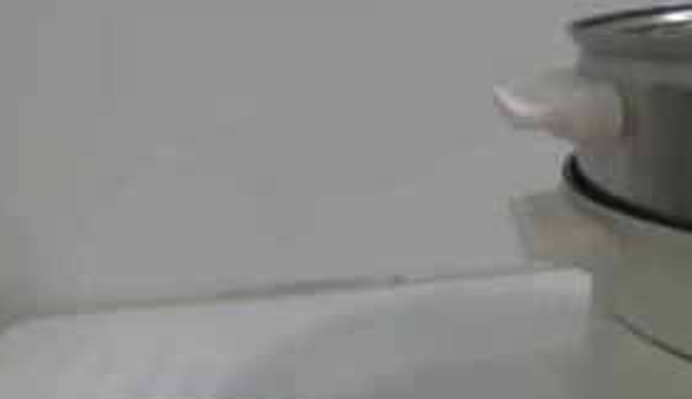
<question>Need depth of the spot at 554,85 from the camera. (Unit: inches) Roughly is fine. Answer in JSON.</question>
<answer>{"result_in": 14}</answer>
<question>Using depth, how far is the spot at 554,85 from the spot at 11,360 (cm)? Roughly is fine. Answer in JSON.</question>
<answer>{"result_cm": 47}</answer>
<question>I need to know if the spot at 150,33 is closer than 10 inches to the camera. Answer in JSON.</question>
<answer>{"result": false}</answer>
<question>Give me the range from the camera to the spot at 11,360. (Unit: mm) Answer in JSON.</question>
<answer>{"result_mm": 621}</answer>
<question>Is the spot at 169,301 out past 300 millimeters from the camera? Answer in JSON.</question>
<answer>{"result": true}</answer>
